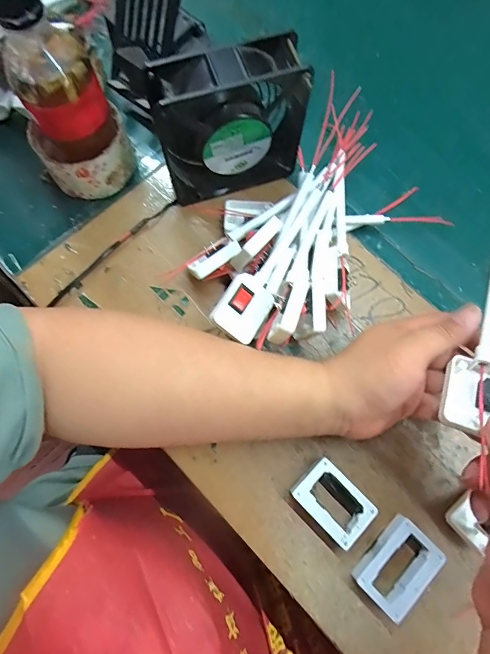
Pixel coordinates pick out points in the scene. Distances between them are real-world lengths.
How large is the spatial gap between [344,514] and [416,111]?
0.411 meters

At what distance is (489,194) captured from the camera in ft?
1.235

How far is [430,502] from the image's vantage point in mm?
300

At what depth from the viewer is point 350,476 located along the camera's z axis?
30.5cm

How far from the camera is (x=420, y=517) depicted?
0.975 ft

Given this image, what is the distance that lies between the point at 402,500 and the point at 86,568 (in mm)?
240

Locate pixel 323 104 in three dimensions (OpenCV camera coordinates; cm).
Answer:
(8.5, -24.2, 40.1)

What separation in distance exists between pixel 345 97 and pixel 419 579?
44.9 centimetres

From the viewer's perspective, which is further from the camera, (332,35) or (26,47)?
(332,35)

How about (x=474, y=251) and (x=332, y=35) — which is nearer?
(x=474, y=251)

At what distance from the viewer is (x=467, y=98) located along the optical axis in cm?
41.0

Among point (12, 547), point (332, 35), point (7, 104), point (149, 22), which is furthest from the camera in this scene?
point (332, 35)

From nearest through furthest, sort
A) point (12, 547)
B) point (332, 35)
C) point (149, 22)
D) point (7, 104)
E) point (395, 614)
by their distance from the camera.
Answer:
point (12, 547) < point (395, 614) < point (149, 22) < point (7, 104) < point (332, 35)

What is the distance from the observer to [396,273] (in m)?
0.353

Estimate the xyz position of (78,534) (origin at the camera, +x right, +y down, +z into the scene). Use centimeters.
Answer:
(-11.6, 14.4, 25.6)

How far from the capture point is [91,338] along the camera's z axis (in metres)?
0.252

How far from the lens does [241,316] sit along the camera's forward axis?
0.956ft

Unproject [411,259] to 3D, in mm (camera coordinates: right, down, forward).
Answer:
(161, -66, 358)

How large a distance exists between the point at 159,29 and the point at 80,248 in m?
0.207

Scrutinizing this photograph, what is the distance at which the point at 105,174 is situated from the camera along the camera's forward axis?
0.342 metres

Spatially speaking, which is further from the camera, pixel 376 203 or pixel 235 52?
pixel 376 203

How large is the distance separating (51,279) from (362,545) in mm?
351

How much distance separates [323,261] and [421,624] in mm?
288
